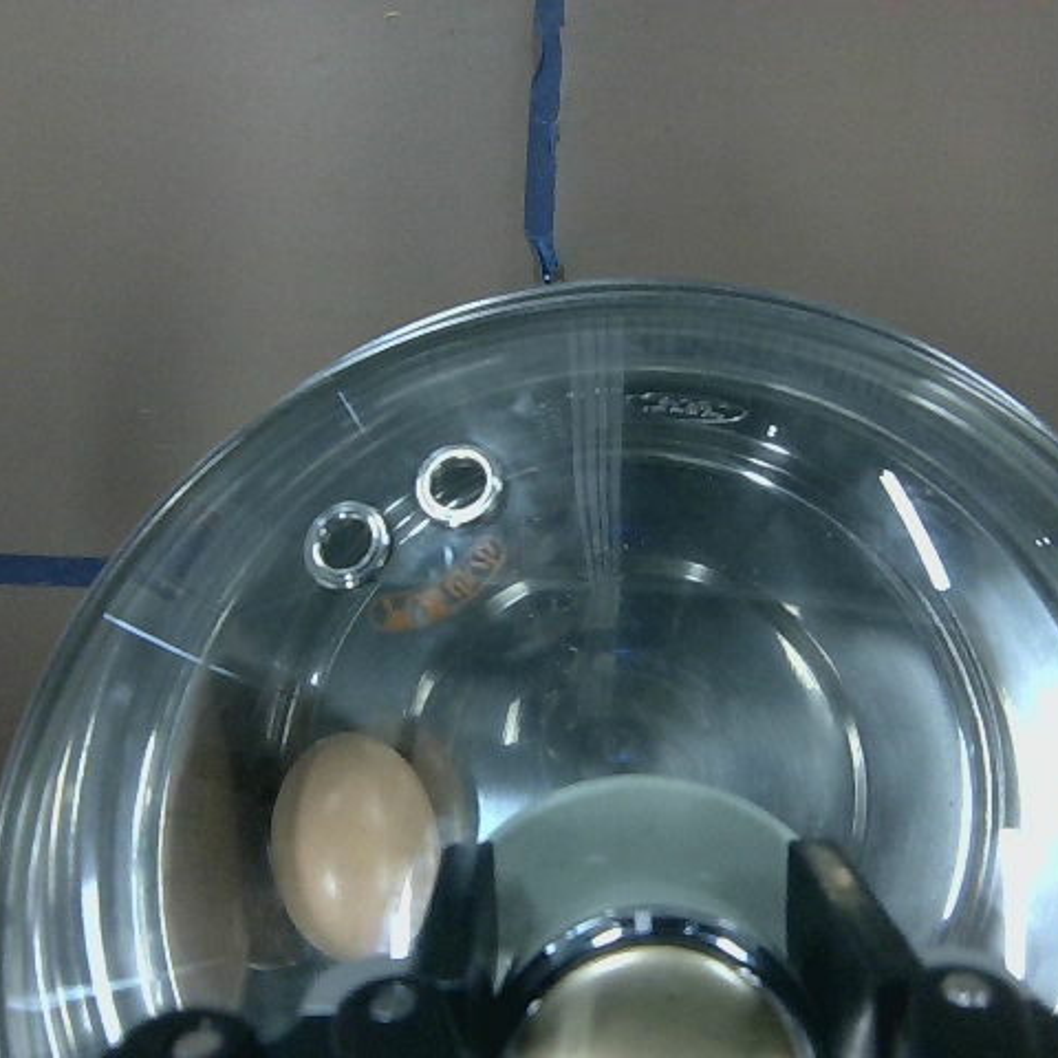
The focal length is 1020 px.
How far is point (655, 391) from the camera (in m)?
0.224
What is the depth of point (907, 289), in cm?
33.2
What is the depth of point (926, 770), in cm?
27.1
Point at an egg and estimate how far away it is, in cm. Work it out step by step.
Position in the image: (355, 849)
Endpoints: (355, 735), (355, 957)
Size in pixels = 957 - 735 = 222 px
True size ≈ 5.4 cm
Distance from the camera = focal length × true size / size in pixels = 1020 × 5.4 / 222 = 24.8 cm
